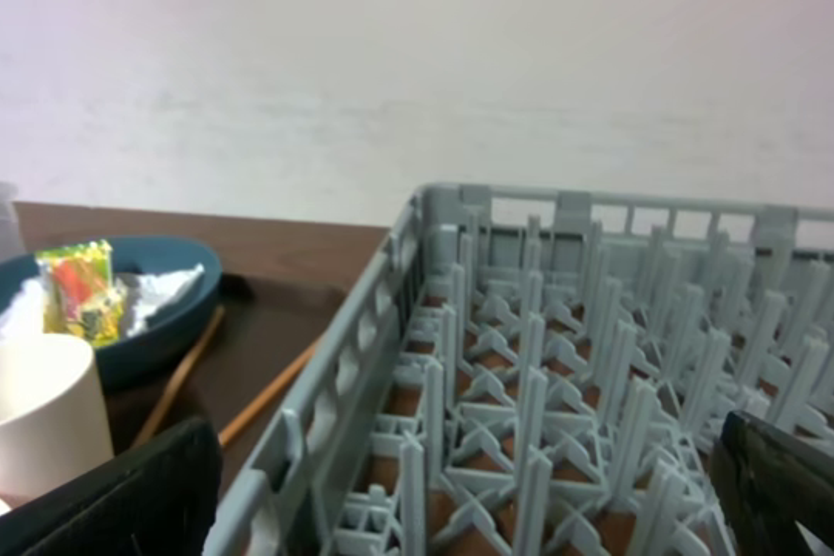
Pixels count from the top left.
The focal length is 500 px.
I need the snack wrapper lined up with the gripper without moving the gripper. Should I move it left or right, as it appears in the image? right
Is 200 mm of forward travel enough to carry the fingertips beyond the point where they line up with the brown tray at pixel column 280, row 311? no
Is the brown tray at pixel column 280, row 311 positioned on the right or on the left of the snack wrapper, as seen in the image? right
